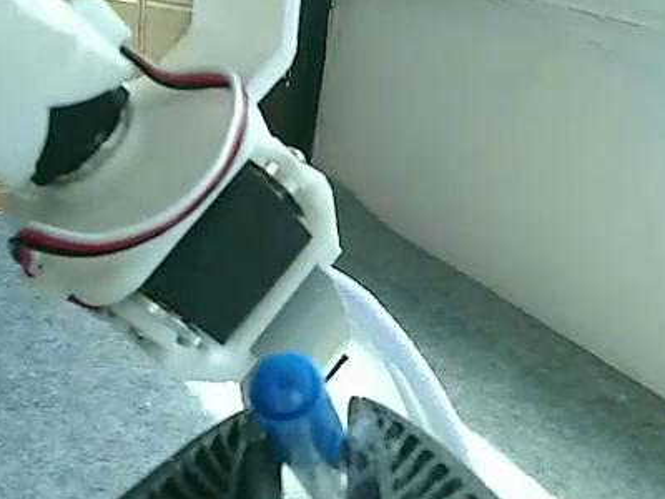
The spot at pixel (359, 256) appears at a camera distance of 672 millimeters.
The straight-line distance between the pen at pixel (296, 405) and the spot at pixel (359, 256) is 562 millimeters.
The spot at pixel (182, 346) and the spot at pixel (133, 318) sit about 11 millimeters from each other.
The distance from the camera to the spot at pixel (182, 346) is 149 millimeters.
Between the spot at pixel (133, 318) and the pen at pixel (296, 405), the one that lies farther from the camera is the spot at pixel (133, 318).
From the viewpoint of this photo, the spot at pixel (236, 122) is 139 millimeters away.
